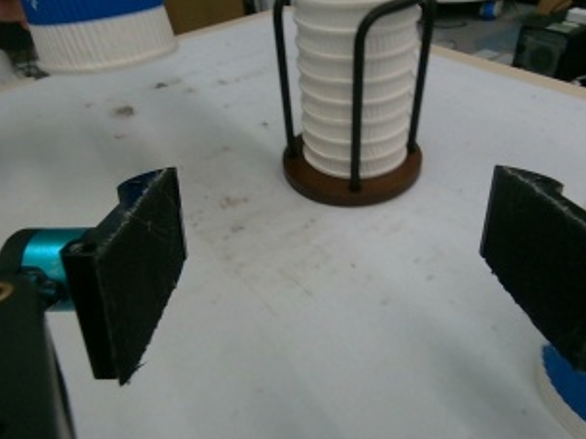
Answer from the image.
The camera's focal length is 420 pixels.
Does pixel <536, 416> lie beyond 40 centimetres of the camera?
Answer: No.
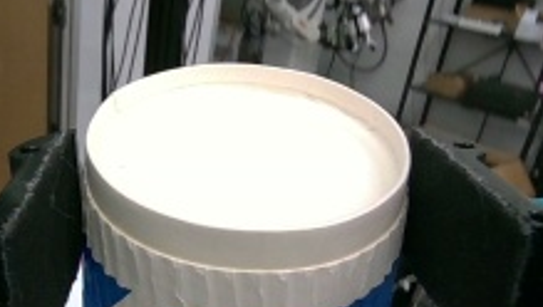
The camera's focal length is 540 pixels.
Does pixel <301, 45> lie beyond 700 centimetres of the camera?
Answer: No.
